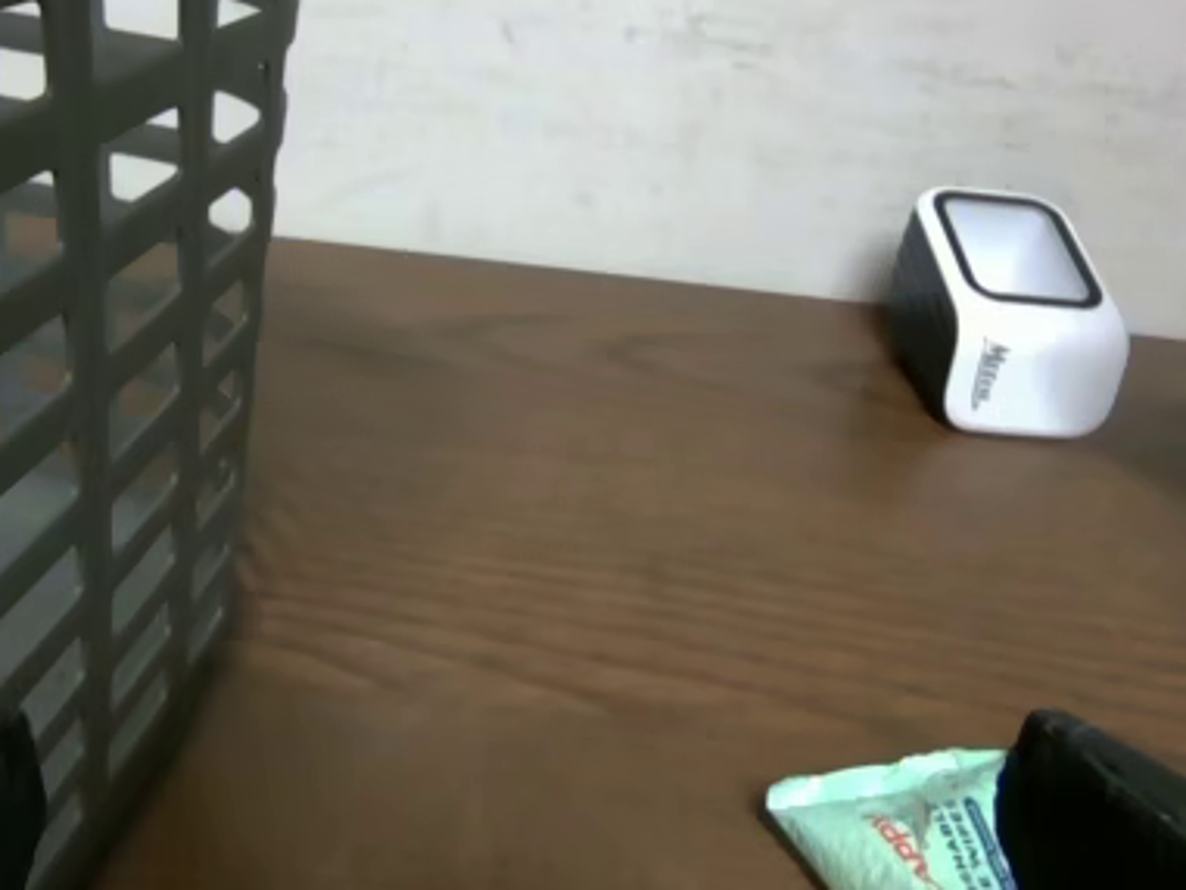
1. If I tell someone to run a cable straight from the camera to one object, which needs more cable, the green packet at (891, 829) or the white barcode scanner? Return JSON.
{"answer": "the white barcode scanner"}
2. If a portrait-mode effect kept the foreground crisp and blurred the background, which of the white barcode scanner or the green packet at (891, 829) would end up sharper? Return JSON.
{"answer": "the green packet"}
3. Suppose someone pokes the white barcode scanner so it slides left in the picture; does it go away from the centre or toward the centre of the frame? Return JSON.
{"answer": "toward the centre"}
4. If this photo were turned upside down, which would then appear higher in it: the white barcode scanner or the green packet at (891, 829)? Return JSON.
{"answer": "the green packet"}
